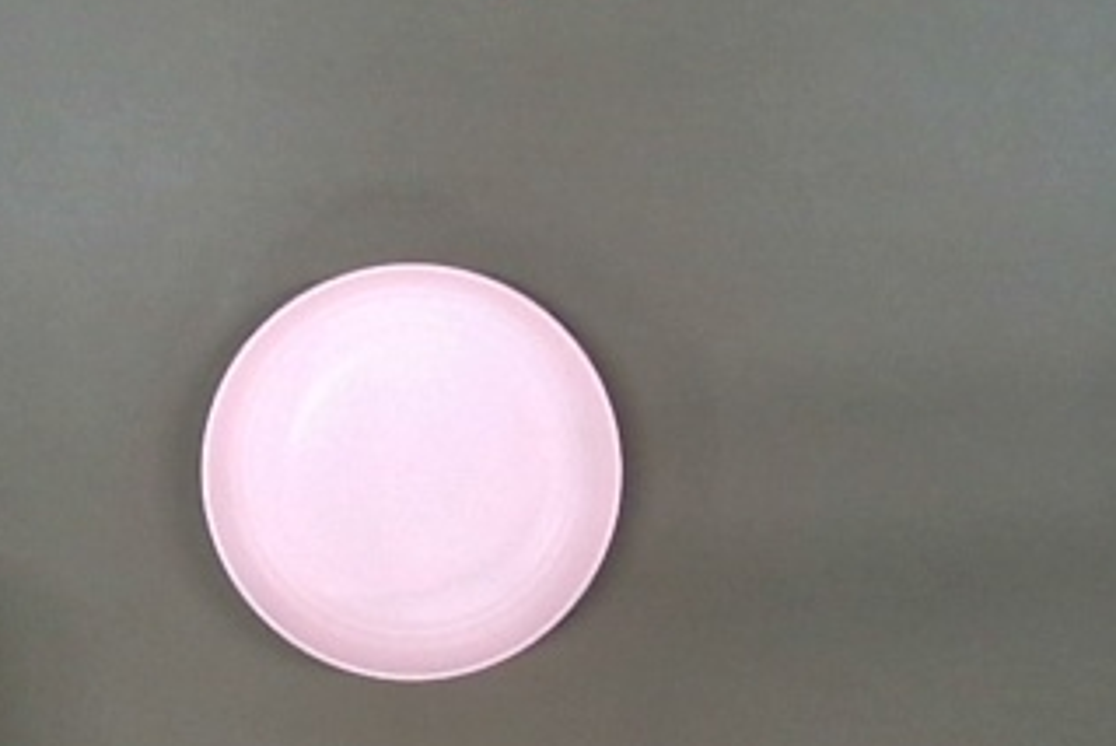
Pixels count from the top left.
[INFO] the pink plate span across: 19.9 cm
[INFO] the pink plate depth: 66.2 cm
